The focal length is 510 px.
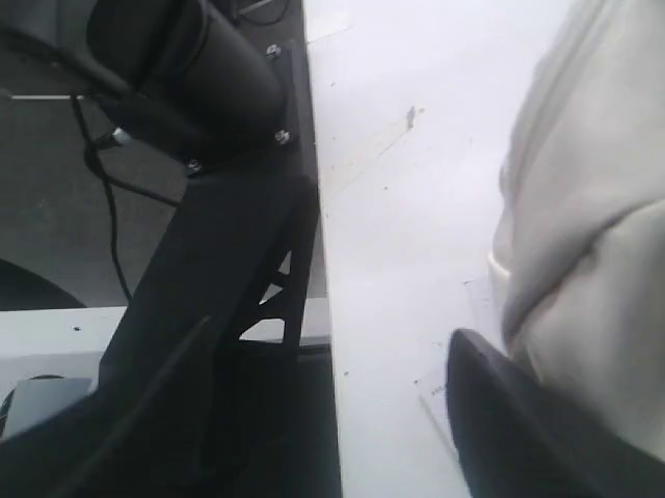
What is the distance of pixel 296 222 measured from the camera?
353mm

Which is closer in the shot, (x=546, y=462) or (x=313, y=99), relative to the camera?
(x=546, y=462)

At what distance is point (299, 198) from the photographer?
34.1 centimetres

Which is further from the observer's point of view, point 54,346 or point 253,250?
point 54,346

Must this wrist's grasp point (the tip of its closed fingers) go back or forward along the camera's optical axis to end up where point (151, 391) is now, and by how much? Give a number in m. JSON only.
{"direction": "back", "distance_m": 0.036}

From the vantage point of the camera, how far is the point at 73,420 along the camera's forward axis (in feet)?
0.245

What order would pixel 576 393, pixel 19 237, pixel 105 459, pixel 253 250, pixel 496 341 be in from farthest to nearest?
pixel 19 237 → pixel 253 250 → pixel 496 341 → pixel 576 393 → pixel 105 459

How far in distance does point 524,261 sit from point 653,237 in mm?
30

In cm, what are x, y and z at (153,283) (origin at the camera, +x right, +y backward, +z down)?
(-14.5, -42.0, 4.6)

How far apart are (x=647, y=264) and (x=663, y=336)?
0.014 metres

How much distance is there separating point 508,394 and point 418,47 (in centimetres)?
29.7

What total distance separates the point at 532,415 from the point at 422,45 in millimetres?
303

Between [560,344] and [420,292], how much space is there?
0.593 feet

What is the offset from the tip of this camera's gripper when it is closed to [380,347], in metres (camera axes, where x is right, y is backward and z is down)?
(0.028, -0.167, 0.035)

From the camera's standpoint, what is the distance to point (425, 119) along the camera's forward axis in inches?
12.71

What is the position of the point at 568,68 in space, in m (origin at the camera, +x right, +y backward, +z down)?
(0.058, -0.126, -0.039)

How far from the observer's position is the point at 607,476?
0.066 metres

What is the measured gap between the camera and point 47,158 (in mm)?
1675

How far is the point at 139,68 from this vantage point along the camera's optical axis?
0.261 meters

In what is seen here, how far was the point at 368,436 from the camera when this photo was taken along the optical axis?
10.78 inches

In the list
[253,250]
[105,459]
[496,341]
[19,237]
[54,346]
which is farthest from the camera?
[19,237]

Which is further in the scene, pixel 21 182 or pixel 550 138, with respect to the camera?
pixel 21 182

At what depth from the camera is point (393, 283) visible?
296 mm

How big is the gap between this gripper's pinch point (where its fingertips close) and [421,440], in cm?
16.7

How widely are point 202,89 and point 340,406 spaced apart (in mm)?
195

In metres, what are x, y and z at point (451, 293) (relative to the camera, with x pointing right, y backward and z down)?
(0.065, -0.280, 0.036)

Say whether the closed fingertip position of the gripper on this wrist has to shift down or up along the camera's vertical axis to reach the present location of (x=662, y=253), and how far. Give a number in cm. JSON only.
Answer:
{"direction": "up", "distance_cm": 2.7}
